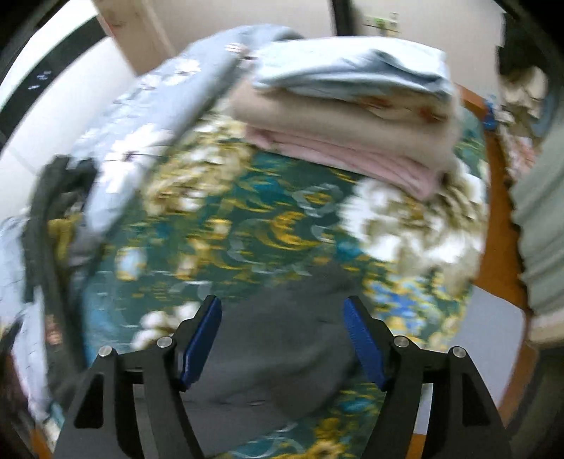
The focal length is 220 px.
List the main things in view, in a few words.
folded linens, dark grey cloth, floral bedding, gripper fingers
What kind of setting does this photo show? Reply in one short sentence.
It shows a bed in a bedroom.
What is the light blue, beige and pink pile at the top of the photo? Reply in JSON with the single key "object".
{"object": "stack of folded linens"}
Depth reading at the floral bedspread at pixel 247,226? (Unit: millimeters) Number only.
286
